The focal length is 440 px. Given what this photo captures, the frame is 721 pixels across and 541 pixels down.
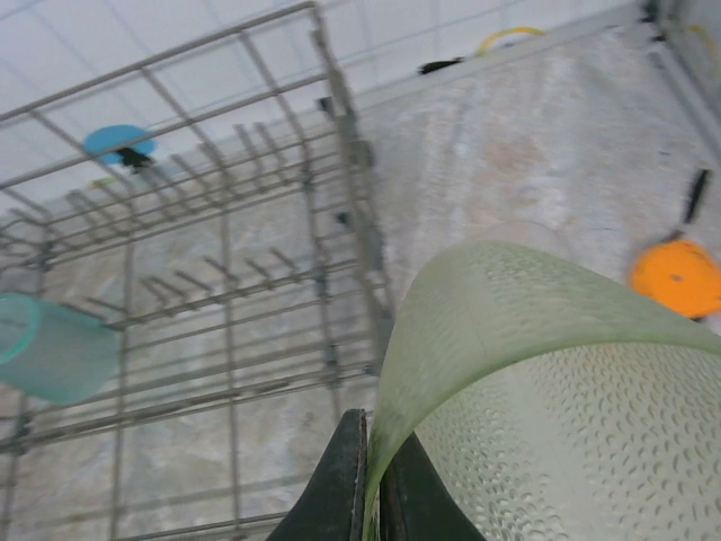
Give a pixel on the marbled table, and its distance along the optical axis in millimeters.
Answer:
[507,147], 425 millimeters

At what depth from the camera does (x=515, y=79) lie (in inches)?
17.83

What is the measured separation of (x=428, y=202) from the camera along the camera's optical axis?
42.4cm

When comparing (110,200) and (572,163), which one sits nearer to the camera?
(572,163)

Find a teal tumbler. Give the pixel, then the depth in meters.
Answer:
(51, 344), 0.324 meters

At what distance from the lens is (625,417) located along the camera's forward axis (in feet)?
0.349

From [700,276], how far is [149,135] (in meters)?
0.572

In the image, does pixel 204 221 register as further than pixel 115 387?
Yes

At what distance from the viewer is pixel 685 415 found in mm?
98

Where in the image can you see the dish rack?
(350, 224)

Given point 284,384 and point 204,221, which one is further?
point 204,221

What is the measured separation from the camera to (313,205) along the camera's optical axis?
0.455 m

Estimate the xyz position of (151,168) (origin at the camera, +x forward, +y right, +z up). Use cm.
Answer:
(56.8, -27.6, 13.3)

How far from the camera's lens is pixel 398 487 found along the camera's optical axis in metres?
0.063

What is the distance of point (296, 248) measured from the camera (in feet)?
1.448

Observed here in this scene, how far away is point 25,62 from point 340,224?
339 mm

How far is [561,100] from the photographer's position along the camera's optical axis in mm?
430

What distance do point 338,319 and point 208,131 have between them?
0.982 ft

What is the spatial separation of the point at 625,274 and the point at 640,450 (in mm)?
292

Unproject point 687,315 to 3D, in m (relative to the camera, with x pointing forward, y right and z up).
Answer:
(0.315, 0.233, -0.032)

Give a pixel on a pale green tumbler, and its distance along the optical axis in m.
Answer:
(541, 406), 0.119 m
